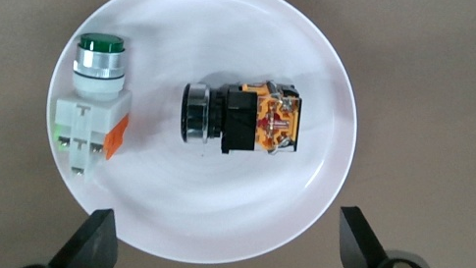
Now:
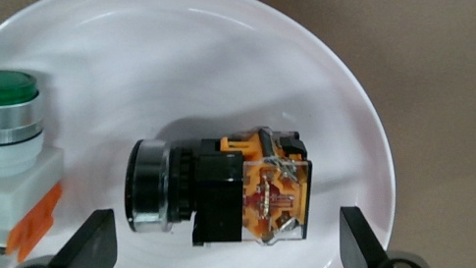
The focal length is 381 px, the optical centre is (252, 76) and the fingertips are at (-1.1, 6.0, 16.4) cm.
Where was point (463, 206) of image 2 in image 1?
[406, 146]
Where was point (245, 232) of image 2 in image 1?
[257, 144]
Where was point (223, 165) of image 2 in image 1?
[244, 98]
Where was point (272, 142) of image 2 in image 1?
[276, 89]
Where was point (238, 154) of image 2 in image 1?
[254, 93]
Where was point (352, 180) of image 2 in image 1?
[329, 121]
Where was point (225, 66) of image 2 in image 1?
[247, 37]
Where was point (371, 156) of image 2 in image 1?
[342, 105]
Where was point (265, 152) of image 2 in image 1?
[271, 92]
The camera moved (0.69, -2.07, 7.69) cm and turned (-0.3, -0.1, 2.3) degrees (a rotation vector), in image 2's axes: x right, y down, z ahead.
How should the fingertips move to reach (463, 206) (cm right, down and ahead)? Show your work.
Same point in image 1: (406, 146)
Lens distortion: small
With the camera's turn undone = (406, 146) rotated by (0.3, 0.1, -2.3) degrees = (409, 138)
Parallax in y = 138 - 206 = -68 px
Pixels from centre = 138 - 76 = 62 px
Depth = (focal length * move down - pixels from centre * move ahead) / parallax = (381 * (-2.07) - 62 * 7.69) / (-68) = (-788.67 - 476.78) / (-68) = -1265.45 / (-68) = 18.6 cm
Right of the camera: about 10.4 cm
Down from the camera: about 6.5 cm
From the fingertips = (right, down, depth) - fingertips = (10.4, 6.5, 18.6) - (-1.1, 6.0, 16.4) = (11.5, 0.5, 2.2) cm
Between the fingers? no
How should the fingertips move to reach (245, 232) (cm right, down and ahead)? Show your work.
Same point in image 1: (257, 144)
Lens distortion: small
With the camera's turn undone = (257, 144) rotated by (0.3, 0.1, -2.3) degrees = (260, 142)
Parallax in y = 142 - 232 = -90 px
Pixels from centre = 142 - 76 = 66 px
Depth = (focal length * move down - pixels from centre * move ahead) / parallax = (381 * (-2.07) - 66 * 7.69) / (-90) = (-788.67 - 507.54) / (-90) = -1296.21 / (-90) = 14.4 cm
Right of the camera = (x - centre x) * depth / focal length = (245 - 252) * 14.4 / 381 = -0.3 cm
Down from the camera = (y - centre y) * depth / focal length = (232 - 76) * 14.4 / 381 = 5.9 cm
From the fingertips = (right, down, depth) - fingertips = (-0.3, 5.9, 14.4) - (-1.1, 6.0, 16.4) = (0.8, -0.1, -2.0) cm
Between the fingers? yes
